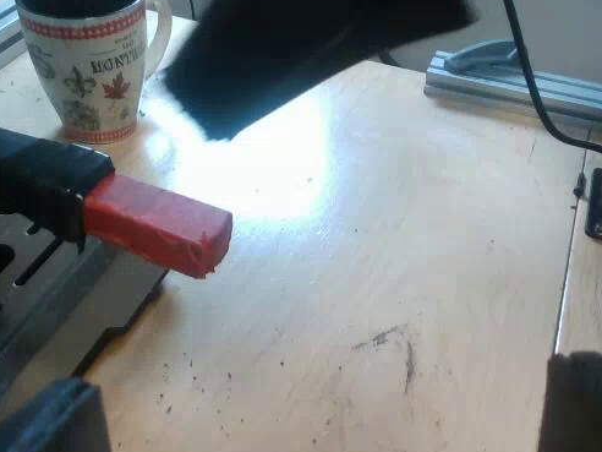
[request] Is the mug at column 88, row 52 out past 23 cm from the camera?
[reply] yes
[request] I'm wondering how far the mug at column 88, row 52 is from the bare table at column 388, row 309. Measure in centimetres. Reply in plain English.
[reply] Straight-line distance, the bare table at column 388, row 309 to the mug at column 88, row 52: 24.9 cm.
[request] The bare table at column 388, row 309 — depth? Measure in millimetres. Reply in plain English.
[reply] The bare table at column 388, row 309 appears at a camera distance of 424 mm.
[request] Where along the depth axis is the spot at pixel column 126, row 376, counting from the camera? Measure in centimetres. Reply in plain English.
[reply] Measured from the camera, the spot at pixel column 126, row 376 is 37.5 cm away.
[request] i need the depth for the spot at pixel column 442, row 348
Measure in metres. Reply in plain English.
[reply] The range from the camera to the spot at pixel column 442, row 348 is 0.404 m.
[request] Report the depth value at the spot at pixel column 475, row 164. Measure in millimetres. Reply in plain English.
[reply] The range from the camera to the spot at pixel column 475, row 164 is 542 mm.
